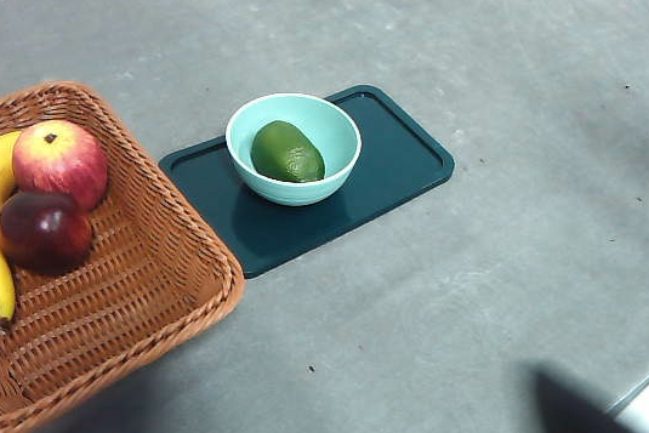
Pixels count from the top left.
Tell me which is farther from the gripper's fingertips, the wicker basket at pixel (129, 280) or the pale green bowl at pixel (330, 132).
Answer: the pale green bowl
hey, is the gripper to the right of the red-orange fruit at pixel (60, 164) right now? (Y/N)
Answer: Y
Up or down: where is the red-orange fruit at pixel (60, 164) in the image relative to the dark maroon fruit at pixel (45, 231)?
Answer: up
Which side of the image would the pale green bowl at pixel (330, 132) move toward on its way to the dark maroon fruit at pixel (45, 231), the left or the right?
Answer: left
Does pushing the gripper 360 mm ahead make its fingertips overshoot the dark maroon fruit at pixel (45, 231)? (Y/N)
Answer: Y
